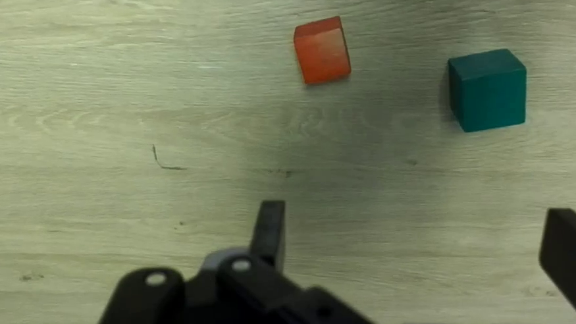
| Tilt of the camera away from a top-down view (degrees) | 30 |
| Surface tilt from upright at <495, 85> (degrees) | 84 |
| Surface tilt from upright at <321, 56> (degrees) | 89 |
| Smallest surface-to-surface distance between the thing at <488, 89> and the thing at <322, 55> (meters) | 0.080 |
